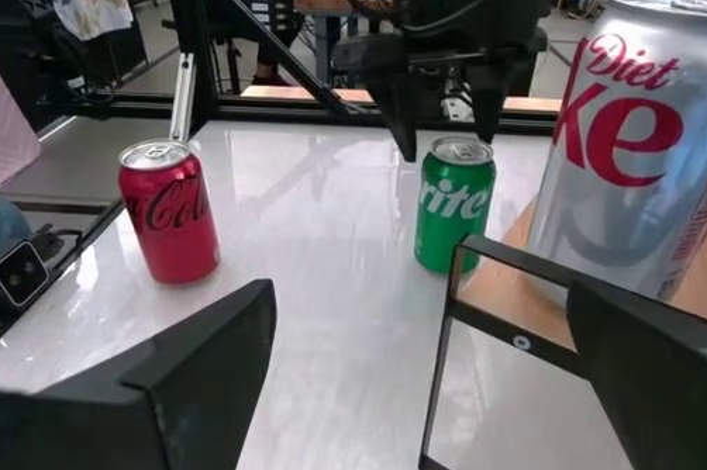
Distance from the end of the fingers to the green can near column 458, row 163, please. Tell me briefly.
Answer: About 282 millimeters from the green can near column 458, row 163.
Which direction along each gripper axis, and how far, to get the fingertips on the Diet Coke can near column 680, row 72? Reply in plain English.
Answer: 77 millimeters to the right, 53 millimeters up and 46 millimeters forward in the hand's frame.
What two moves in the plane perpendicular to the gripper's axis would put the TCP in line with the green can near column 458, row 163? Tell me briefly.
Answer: Go 50 millimeters to the right and 24 millimeters down.
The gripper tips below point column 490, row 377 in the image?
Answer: No.
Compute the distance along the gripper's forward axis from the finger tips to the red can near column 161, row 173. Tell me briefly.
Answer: It's 262 millimeters.
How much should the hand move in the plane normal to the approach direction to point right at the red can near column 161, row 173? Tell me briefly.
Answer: It's 191 millimeters to the left and 29 millimeters down.
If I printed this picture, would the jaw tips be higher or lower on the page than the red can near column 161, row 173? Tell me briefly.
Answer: In the picture, the jaw tips appear lower than the red can near column 161, row 173.
